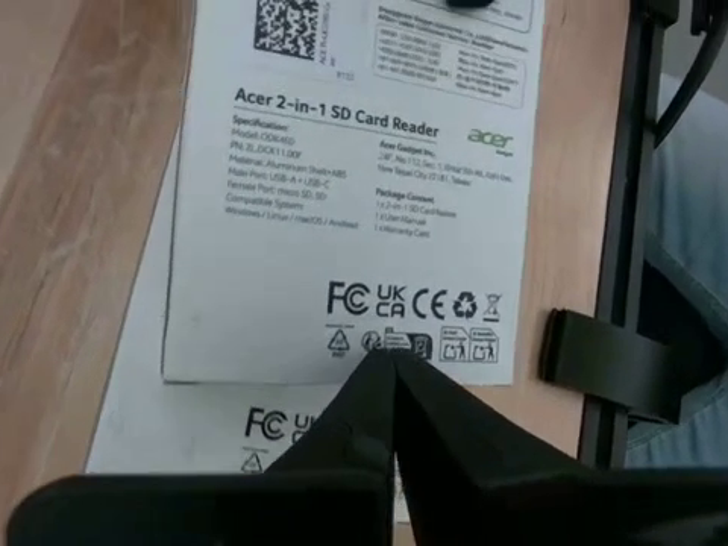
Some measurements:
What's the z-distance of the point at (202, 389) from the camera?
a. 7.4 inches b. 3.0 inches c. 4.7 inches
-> c
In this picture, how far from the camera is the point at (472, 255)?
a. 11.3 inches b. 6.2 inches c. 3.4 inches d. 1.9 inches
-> b
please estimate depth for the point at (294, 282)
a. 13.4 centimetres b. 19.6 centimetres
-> a
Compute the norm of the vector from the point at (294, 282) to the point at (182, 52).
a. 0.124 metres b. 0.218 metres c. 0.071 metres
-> c
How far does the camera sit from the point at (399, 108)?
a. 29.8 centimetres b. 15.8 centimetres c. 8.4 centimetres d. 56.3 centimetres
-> b
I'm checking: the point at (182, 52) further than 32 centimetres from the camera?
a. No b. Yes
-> a
